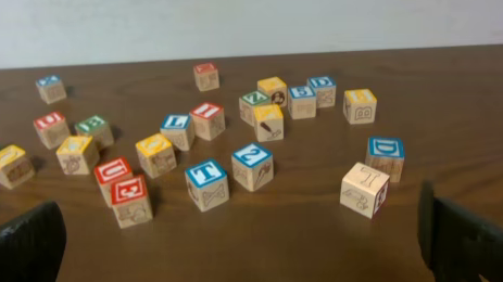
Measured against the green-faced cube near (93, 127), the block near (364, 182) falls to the right in the image.
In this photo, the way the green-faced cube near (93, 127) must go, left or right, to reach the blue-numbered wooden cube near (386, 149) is right.
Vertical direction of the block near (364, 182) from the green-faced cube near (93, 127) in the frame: down
